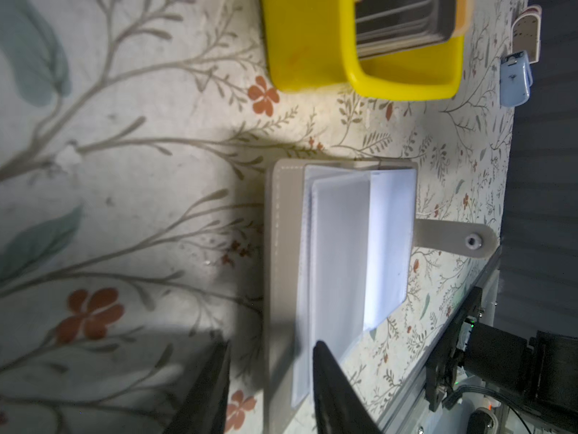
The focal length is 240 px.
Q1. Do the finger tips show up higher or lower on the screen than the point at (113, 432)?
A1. Higher.

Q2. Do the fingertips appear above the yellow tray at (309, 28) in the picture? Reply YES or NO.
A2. NO.

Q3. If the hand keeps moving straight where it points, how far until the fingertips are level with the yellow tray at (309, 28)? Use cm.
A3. 2.3cm.

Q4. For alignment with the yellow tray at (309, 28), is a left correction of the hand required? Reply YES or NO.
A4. NO.

